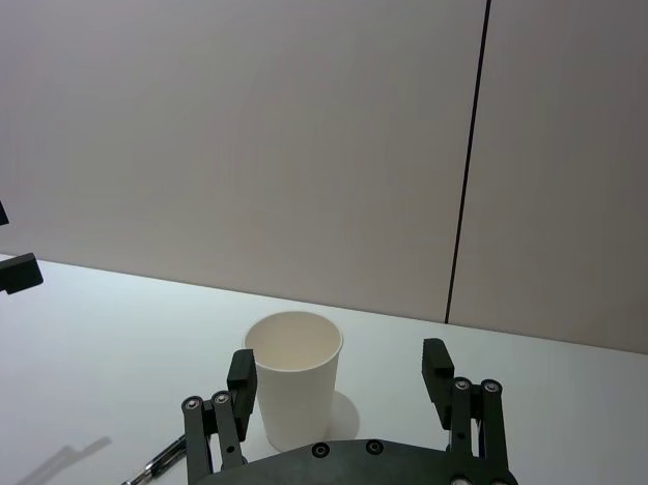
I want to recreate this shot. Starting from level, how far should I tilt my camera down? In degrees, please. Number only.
28
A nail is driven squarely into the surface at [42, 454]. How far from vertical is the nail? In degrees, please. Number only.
0
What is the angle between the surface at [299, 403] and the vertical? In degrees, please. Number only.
6
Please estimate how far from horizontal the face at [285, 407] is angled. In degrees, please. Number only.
85
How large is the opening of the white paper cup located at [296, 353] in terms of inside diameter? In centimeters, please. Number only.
7.5
